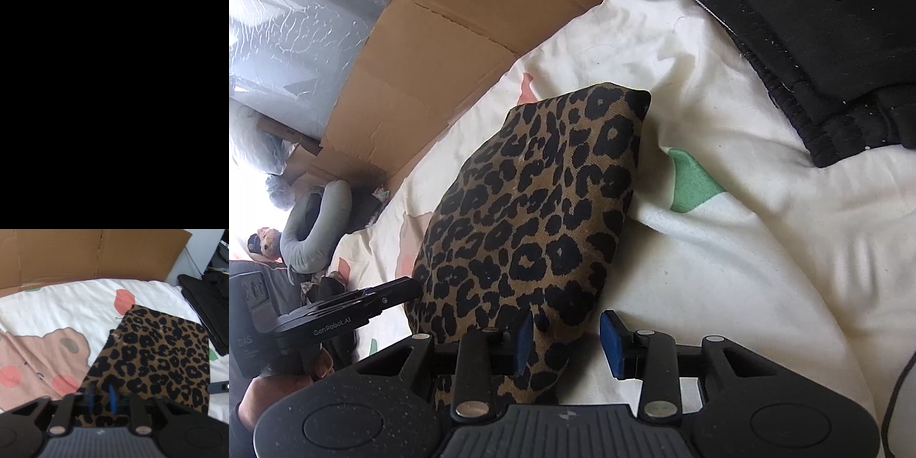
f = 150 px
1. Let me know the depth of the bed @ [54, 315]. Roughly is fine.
around 26 centimetres
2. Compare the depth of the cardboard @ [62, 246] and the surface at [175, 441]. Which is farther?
the cardboard @ [62, 246]
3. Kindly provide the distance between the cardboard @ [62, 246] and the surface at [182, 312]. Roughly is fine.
around 34 centimetres
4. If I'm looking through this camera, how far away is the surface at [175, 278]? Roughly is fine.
around 45 centimetres
